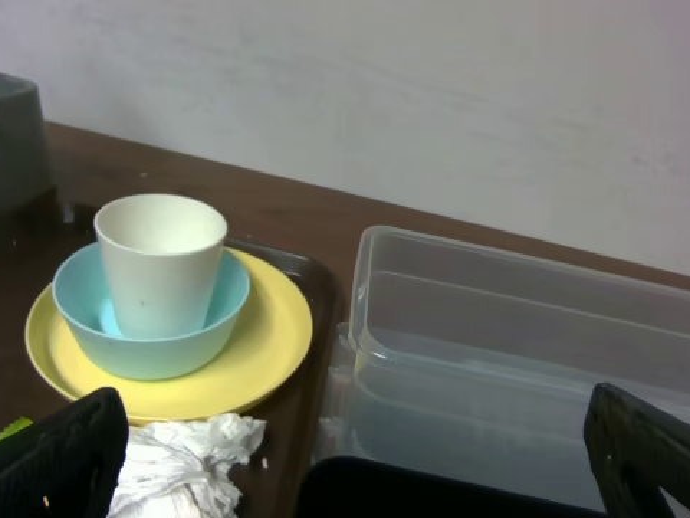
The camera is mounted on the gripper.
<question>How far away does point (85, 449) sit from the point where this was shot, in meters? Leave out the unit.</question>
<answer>0.084</answer>
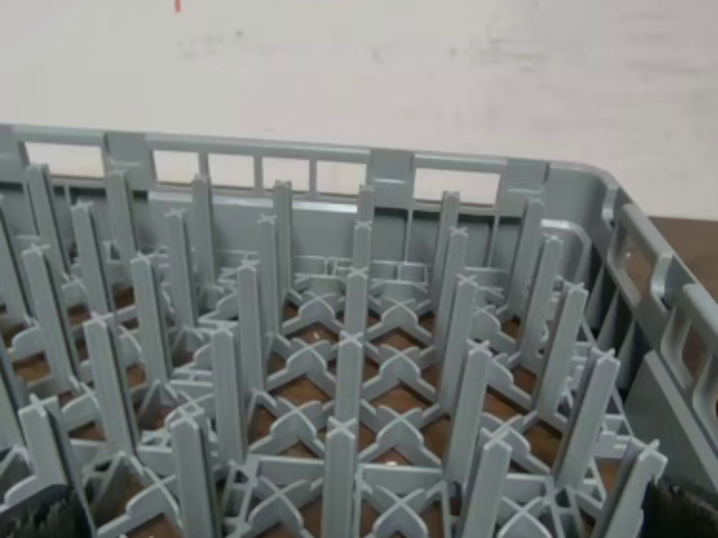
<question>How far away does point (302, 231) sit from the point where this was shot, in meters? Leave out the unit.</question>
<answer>0.460</answer>
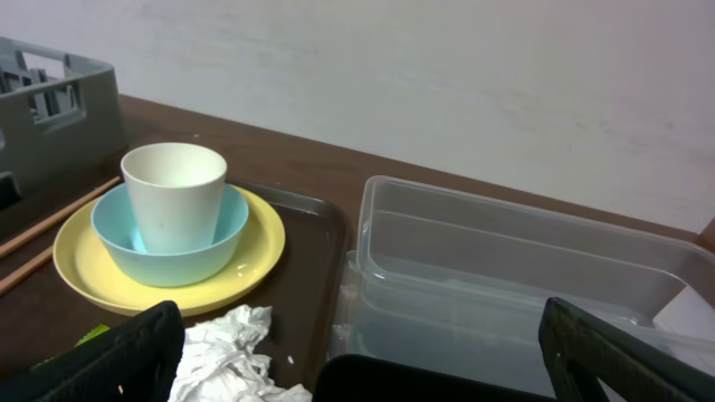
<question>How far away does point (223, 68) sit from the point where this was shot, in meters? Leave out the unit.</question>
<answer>0.576</answer>
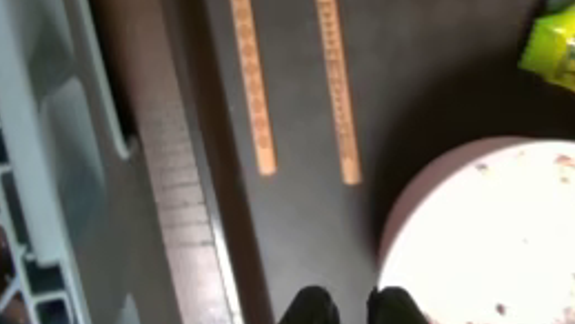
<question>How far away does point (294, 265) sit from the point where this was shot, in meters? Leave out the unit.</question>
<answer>0.298</answer>
